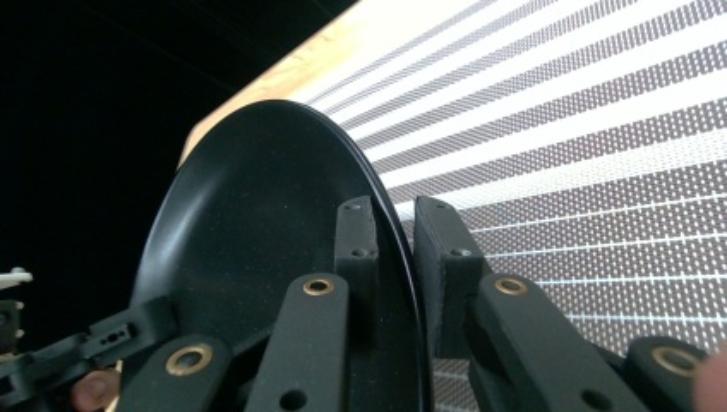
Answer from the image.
Question: Does the plate at <258, 258> lie beyond 30 centimeters of the camera? (Y/N)
Answer: N

Question: Tell me the distance from the viewpoint to the surface at <189, 66>. [centimetres]
Answer: 120.9 centimeters

Question: If I'm looking through this camera, how far away is the surface at <595, 69>? [centimetres]
Answer: 16.1 centimeters

Question: Which is closer to the camera if you compare the surface at <424, 366> and the surface at <568, 266>?
Answer: the surface at <424, 366>

Question: Which has more distance from the camera: the surface at <254, 212> or the surface at <702, 163>?
Answer: the surface at <254, 212>

